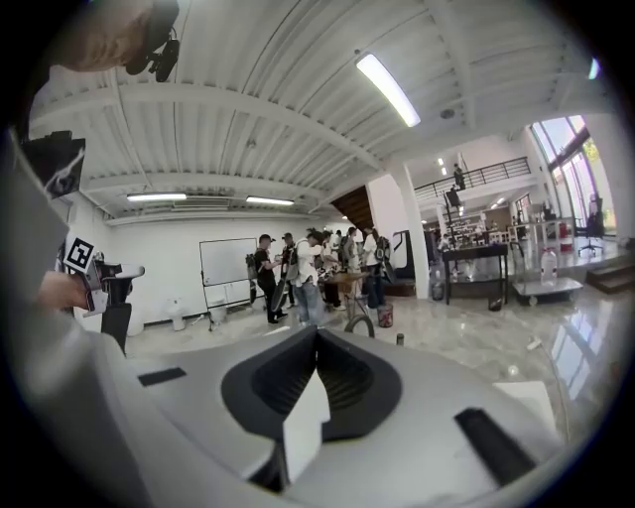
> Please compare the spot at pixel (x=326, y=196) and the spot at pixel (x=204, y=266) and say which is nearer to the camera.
The spot at pixel (x=204, y=266).
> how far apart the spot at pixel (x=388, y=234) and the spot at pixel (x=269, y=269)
2.84 m.
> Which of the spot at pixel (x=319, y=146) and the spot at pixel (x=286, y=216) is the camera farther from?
The spot at pixel (x=286, y=216).
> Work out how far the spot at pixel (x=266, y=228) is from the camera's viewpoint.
4.49 m.
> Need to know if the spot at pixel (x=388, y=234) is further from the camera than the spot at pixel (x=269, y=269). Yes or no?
Yes.
